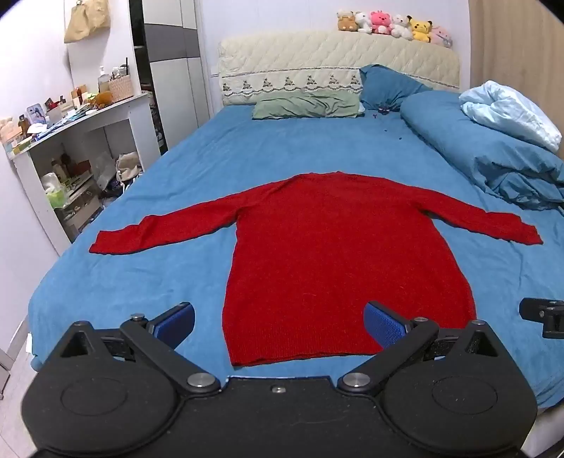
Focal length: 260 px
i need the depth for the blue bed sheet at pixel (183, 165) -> The blue bed sheet at pixel (183, 165) sits about 88.5 centimeters away.
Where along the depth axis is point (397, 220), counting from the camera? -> About 52.4 centimeters from the camera.
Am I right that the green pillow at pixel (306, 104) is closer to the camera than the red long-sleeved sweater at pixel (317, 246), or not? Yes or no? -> no
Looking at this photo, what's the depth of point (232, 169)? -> Approximately 81.8 centimeters.
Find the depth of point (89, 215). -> Roughly 108.1 centimeters from the viewpoint.
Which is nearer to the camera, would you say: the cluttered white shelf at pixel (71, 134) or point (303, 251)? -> Pretty sure it's point (303, 251).
